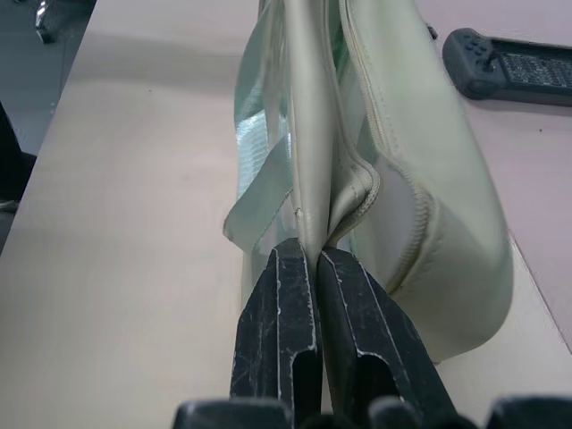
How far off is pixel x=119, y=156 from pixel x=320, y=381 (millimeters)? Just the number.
272
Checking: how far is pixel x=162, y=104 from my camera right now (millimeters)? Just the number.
321
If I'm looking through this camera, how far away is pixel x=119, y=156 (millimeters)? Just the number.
283
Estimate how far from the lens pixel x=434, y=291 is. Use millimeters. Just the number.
95
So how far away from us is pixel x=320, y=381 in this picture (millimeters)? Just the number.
61
